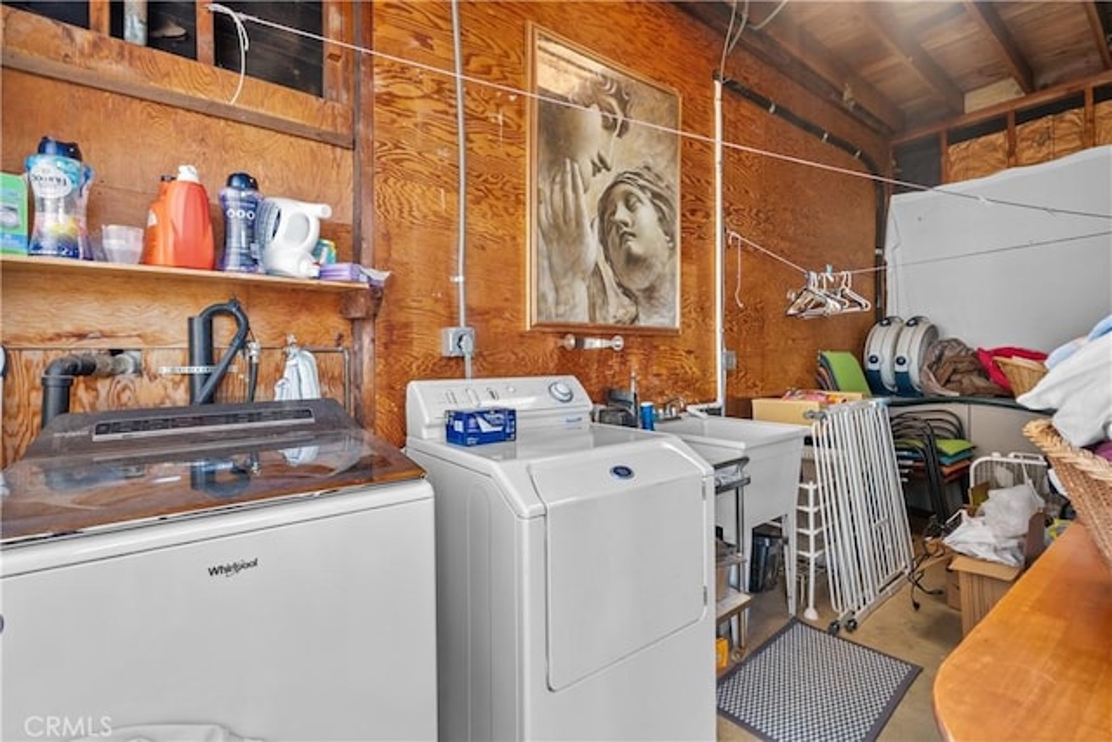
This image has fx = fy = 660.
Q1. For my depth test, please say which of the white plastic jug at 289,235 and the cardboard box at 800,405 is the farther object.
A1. cardboard box

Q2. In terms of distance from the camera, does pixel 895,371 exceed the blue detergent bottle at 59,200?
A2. Yes.

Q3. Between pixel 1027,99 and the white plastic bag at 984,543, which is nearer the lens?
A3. white plastic bag at 984,543

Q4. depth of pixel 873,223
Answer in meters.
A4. 3.859

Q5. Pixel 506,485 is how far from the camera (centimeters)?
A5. 131.6

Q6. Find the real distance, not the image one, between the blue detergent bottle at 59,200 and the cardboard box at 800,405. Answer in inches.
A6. 95.0

